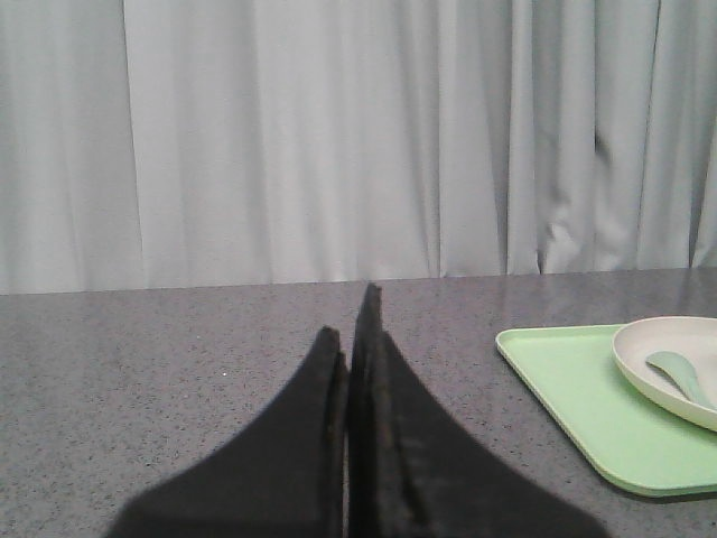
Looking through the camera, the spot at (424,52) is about 78.4 cm away.
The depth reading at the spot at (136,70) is 74.3 cm.
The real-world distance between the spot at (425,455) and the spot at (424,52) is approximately 77.7 cm.
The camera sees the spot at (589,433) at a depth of 46.1 cm.
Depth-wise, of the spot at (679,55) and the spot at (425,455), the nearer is the spot at (425,455).
